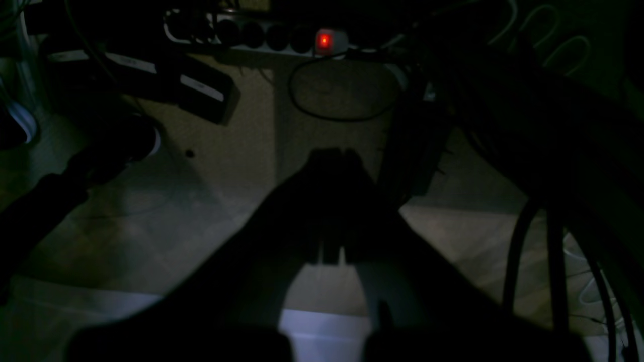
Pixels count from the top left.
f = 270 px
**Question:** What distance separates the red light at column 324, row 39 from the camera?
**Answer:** 47.7 centimeters or so.

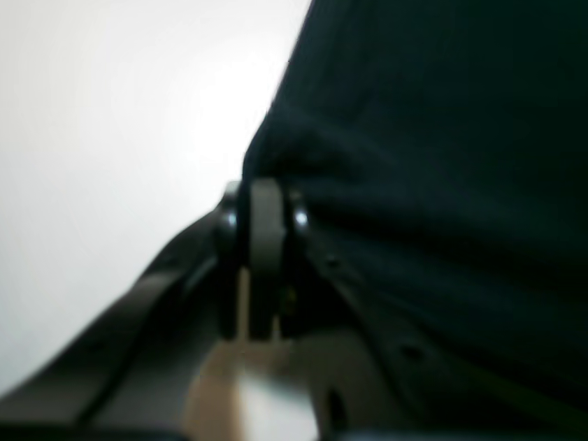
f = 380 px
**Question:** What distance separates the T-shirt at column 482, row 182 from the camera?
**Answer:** 17.9 centimeters or so.

